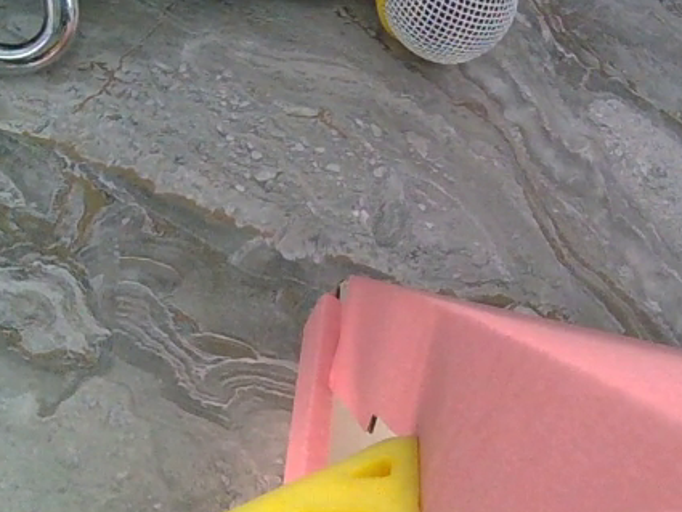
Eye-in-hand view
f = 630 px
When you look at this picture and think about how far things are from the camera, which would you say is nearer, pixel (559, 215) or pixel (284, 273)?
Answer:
pixel (284, 273)
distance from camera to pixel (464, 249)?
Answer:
about 205 millimetres
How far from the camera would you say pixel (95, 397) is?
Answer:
about 155 millimetres
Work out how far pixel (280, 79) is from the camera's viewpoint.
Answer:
about 215 millimetres
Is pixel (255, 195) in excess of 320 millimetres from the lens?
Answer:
no
